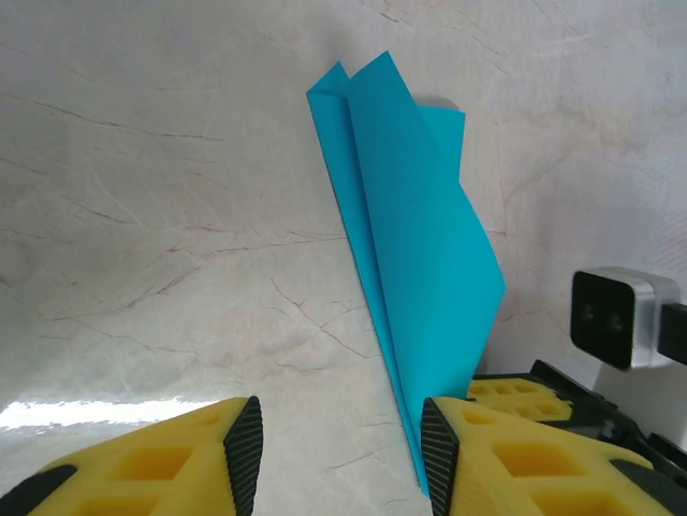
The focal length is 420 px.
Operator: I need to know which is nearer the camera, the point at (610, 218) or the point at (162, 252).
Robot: point at (162, 252)
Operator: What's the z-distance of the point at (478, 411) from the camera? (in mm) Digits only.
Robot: 79
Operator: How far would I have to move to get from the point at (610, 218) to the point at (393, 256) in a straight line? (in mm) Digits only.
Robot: 239
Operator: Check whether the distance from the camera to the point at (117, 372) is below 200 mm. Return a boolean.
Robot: True
